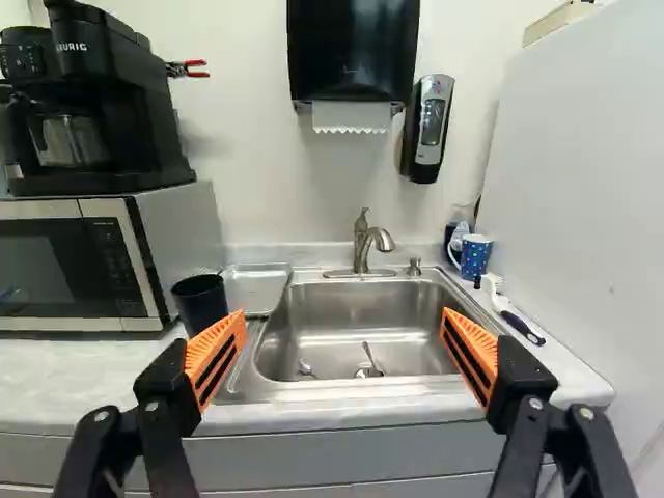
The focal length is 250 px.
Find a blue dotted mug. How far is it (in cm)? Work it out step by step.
Position in the image: (475, 256)
Edges: (473, 279), (479, 233)
Size in the image = √((479 − 473)² + (279 − 233)²) = 46 px
Real size ≈ 15.5 cm
Depth = focal length × real size ÷ size in the image = 250 × 15.5 ÷ 46 = 84.2 cm
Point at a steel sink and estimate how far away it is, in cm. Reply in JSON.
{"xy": [357, 325], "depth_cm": 88.2}
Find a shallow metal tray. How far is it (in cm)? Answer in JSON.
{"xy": [272, 275], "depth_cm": 87.2}
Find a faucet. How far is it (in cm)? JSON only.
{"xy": [364, 247], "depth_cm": 79.9}
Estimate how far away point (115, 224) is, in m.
0.464
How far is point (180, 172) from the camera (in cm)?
66.4
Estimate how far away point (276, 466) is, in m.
0.439
